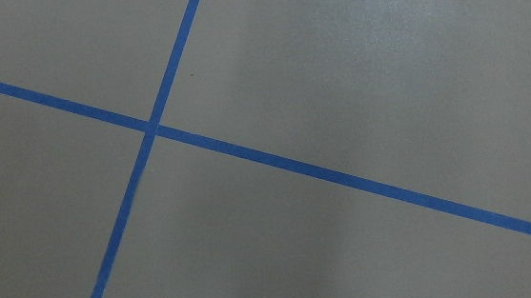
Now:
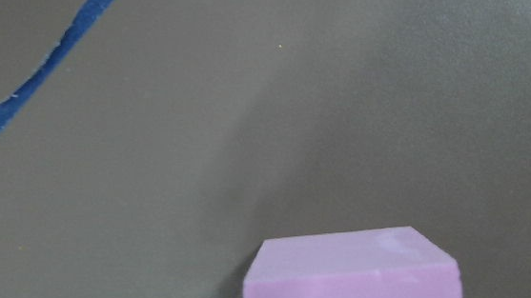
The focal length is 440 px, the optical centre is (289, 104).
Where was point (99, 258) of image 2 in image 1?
out of view
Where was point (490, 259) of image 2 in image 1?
out of view
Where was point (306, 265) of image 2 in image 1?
out of view
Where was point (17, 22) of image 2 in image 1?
out of view
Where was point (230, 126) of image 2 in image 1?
out of view
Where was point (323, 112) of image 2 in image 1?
out of view
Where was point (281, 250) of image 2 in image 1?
out of view
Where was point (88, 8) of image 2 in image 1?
out of view
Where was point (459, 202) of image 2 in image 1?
out of view
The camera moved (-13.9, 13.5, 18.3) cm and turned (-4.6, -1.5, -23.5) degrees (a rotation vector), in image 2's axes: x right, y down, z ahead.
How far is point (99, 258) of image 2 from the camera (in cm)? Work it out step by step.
Same point in image 1: out of view, so can't triangulate
Depth ≈ 19.0 cm
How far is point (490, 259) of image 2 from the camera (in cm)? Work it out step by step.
Same point in image 1: out of view, so can't triangulate
Depth ≈ 18.5 cm
